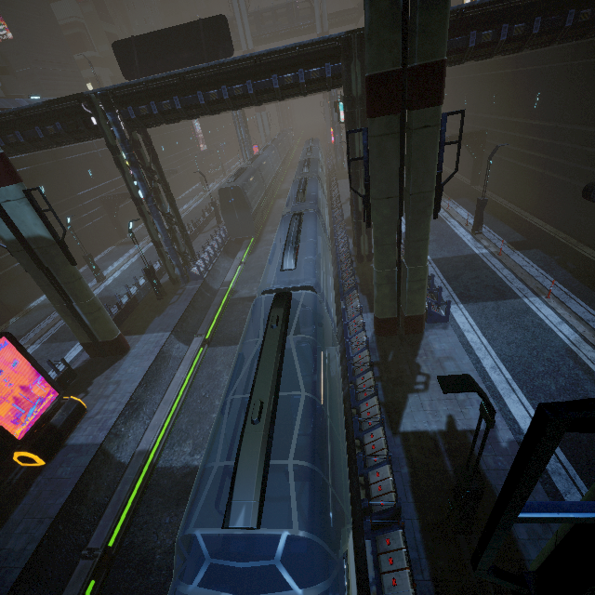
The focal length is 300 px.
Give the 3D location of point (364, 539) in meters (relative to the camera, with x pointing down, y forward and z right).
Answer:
(6.49, 7.98, 1.81)

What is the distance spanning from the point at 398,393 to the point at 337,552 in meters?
6.62

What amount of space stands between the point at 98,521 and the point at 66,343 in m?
12.3

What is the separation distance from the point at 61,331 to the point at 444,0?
81.6 feet

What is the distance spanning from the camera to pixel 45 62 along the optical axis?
39906 mm

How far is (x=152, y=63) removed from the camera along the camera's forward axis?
19.5 metres

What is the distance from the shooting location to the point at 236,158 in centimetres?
7756

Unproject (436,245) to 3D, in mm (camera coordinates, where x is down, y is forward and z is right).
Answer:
(-3591, 20703, 9672)

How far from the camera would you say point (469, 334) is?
1341 centimetres

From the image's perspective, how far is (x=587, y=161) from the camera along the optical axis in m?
16.9

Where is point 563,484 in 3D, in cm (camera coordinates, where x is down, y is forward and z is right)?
(519, 823, 737)

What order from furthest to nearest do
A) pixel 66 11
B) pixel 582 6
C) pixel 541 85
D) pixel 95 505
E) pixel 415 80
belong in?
pixel 66 11 → pixel 541 85 → pixel 582 6 → pixel 95 505 → pixel 415 80

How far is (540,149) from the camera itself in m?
20.4

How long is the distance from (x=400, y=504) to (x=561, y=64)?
84.0 feet

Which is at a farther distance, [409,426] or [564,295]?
[564,295]

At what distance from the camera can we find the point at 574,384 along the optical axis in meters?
10.6

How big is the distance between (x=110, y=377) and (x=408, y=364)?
14.5 m

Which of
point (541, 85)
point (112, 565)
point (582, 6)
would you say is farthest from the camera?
point (541, 85)

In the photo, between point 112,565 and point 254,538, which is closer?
point 254,538

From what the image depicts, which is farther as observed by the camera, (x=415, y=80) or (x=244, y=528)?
(x=415, y=80)

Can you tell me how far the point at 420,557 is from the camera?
24.6 feet

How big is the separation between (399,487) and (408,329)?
677 centimetres

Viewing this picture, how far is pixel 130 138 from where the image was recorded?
17.7m
